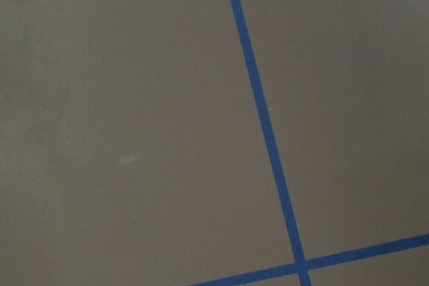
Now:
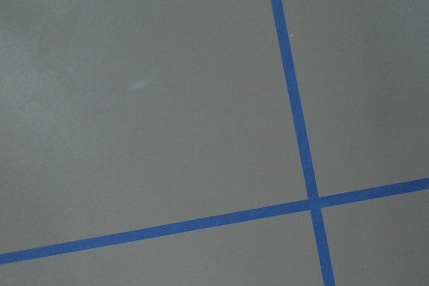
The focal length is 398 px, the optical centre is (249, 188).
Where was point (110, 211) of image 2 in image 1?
[104, 282]
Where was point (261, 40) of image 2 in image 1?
[242, 112]
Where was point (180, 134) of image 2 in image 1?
[169, 204]
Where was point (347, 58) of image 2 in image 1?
[325, 126]
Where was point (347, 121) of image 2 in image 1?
[328, 186]
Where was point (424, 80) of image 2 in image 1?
[399, 143]
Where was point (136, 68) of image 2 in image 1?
[125, 142]
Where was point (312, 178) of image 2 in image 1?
[298, 242]
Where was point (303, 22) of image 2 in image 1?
[281, 93]
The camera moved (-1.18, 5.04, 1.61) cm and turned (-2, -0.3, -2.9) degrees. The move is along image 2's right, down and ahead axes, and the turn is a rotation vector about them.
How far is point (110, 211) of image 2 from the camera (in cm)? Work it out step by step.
Match in image 1: (104, 282)
Lens distortion: small
Corrected for the turn = (104, 282) rotated by (2, 0.3, 2.9) degrees = (103, 260)
Shift in y = 260 - 211 = 49 px
Pixels from centre = 260 - 188 = 72 px
Depth = (focal length * move down - pixels from centre * move ahead) / shift = (398 * 5.04 - 72 * 1.61) / 49 = (2005.92 - 115.92) / 49 = 1890 / 49 = 38.6 cm
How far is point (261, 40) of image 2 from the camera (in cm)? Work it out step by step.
Match in image 1: (242, 112)
Lens distortion: small
Corrected for the turn = (242, 112) rotated by (2, 0.3, 2.9) degrees = (248, 97)
Shift in y = 97 - 40 = 57 px
Pixels from centre = 97 - 188 = -91 px
Depth = (focal length * move down - pixels from centre * move ahead) / shift = (398 * 5.04 - (-91) * 1.61) / 57 = (2005.92 - (-146.51)) / 57 = 2152.43 / 57 = 37.8 cm
